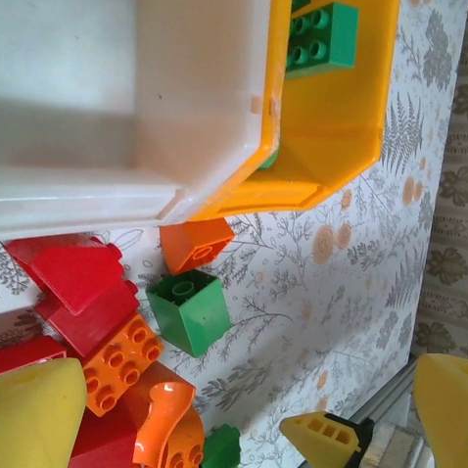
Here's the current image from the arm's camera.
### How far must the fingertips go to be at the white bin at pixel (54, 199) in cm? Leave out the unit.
9

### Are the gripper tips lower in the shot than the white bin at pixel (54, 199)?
yes

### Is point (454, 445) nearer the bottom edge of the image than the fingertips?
yes

